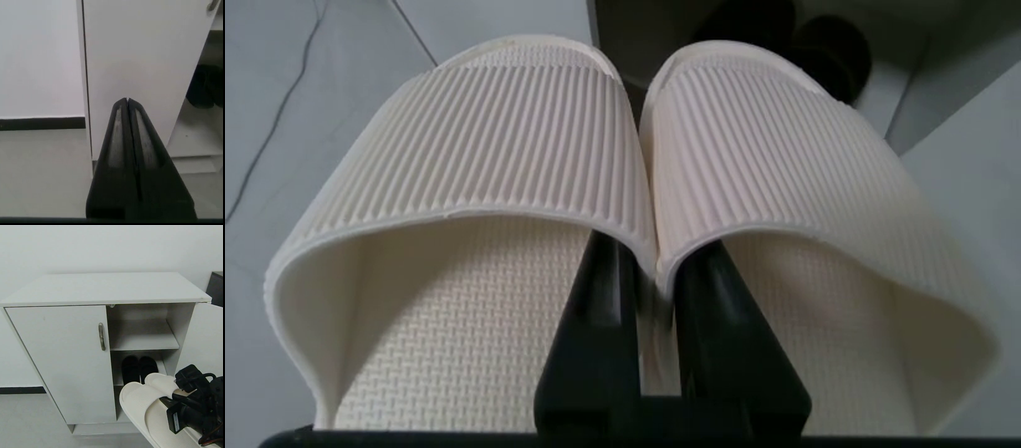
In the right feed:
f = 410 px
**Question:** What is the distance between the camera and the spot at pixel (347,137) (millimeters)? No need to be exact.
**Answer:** 893 mm

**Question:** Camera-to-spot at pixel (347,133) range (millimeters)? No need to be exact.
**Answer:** 896 mm

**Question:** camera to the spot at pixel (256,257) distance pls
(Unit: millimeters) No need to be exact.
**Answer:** 818 mm

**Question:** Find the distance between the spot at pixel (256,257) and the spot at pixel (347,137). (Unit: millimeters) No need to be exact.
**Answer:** 304 mm

